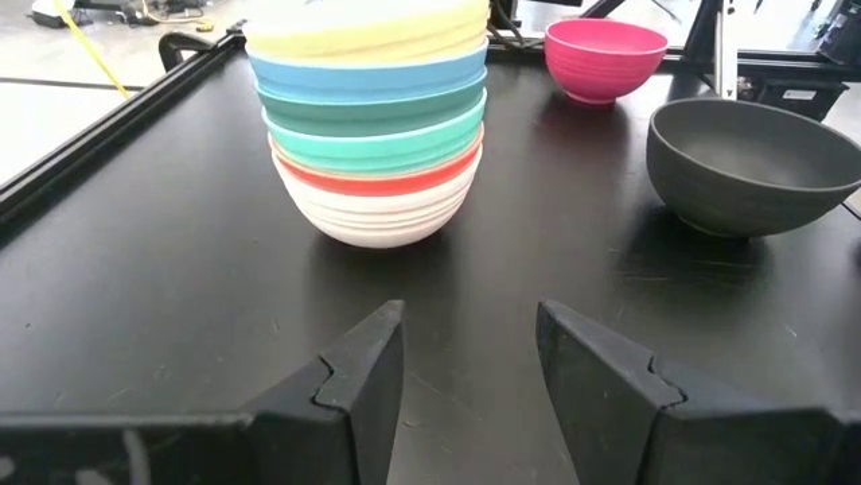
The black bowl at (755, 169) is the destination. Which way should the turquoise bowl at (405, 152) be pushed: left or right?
right
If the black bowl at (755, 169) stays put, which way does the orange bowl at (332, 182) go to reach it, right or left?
right
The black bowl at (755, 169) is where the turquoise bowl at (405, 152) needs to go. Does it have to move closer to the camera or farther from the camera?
farther
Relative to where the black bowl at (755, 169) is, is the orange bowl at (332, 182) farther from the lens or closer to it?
closer
